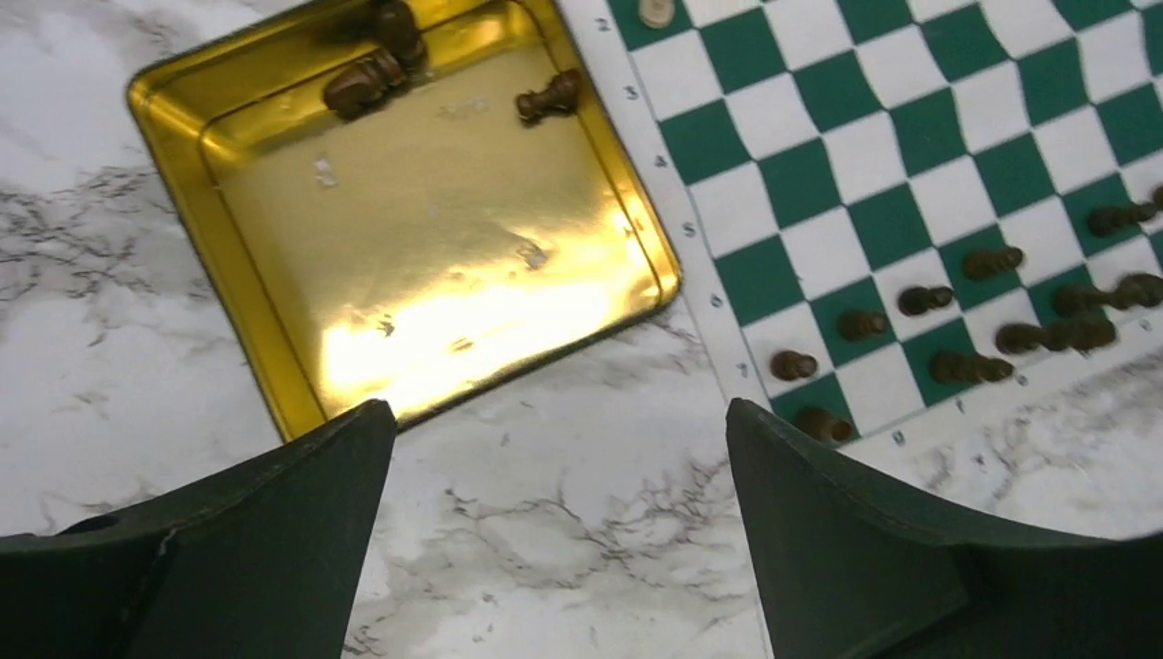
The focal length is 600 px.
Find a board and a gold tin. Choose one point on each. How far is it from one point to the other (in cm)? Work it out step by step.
Board: pixel (866, 137), depth ≈ 30.0 cm
Gold tin: pixel (429, 240), depth ≈ 28.2 cm
Gap across the image ≈ 22.3 cm
Depth gap = 30.0 - 28.2 = 1.8 cm
Total distance = sqrt(gap across the image^2 + depth gap^2) = sqrt(22.3^2 + 1.8^2) = 22.4 cm
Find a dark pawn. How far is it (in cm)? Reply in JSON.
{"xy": [918, 301], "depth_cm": 28.9}
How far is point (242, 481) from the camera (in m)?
0.091
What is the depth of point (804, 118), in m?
0.298
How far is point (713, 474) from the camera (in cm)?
29.0
